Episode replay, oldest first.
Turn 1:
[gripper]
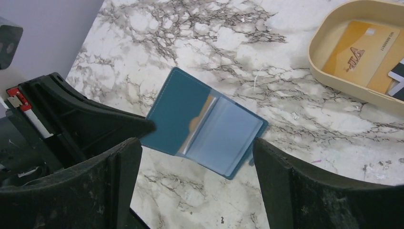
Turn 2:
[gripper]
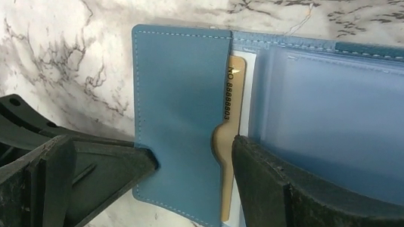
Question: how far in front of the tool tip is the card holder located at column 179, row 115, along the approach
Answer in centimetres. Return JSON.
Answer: {"result_cm": 2.2}

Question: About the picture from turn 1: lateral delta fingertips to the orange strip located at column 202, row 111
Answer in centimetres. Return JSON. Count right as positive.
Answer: {"right_cm": 0.5}

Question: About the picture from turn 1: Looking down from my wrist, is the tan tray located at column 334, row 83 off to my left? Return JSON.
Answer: {"result": false}

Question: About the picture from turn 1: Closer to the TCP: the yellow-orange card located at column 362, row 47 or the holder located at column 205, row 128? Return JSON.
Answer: {"result": "holder"}

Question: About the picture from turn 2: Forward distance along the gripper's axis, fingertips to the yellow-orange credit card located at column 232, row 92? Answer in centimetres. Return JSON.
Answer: {"result_cm": 1.5}

